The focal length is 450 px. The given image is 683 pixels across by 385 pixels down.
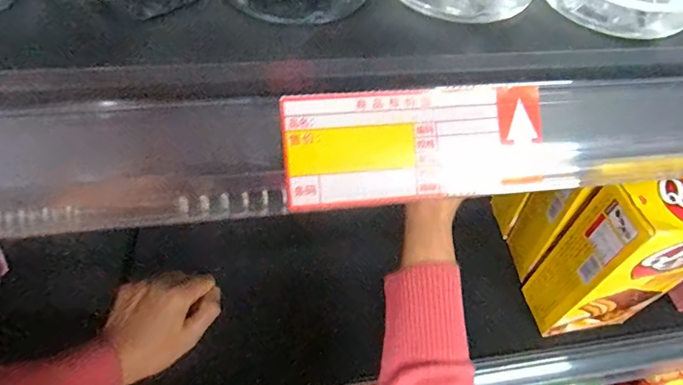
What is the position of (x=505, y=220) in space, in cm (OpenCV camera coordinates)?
(21.0, 3.5, 56.6)

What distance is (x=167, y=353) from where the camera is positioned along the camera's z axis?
0.462 meters

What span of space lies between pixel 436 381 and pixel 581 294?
0.651ft

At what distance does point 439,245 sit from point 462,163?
0.197 metres

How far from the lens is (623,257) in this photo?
35.7cm

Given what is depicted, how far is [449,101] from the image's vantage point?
0.159 metres

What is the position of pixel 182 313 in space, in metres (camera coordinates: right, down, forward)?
(-0.157, 0.120, 0.471)

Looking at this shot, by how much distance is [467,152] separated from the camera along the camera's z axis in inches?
6.30

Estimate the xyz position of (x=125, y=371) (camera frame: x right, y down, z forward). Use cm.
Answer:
(-20.0, 16.6, 44.7)

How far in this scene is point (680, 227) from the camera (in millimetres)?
328

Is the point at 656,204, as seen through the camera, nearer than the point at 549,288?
Yes

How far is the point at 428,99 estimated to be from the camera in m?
0.157

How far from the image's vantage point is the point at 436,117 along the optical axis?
15.8cm

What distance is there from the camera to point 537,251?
19.21 inches

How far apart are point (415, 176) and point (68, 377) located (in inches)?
16.21

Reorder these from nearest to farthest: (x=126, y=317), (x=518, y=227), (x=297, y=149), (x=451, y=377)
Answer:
(x=297, y=149) → (x=451, y=377) → (x=126, y=317) → (x=518, y=227)

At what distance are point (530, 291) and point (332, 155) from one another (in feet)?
1.416

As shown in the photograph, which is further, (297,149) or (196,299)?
(196,299)

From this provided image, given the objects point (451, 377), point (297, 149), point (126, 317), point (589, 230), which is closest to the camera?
point (297, 149)

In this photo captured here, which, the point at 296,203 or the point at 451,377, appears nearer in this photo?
the point at 296,203

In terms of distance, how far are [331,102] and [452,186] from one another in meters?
0.052

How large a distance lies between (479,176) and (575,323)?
0.402m

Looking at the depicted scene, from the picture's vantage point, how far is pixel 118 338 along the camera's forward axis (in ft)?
1.494
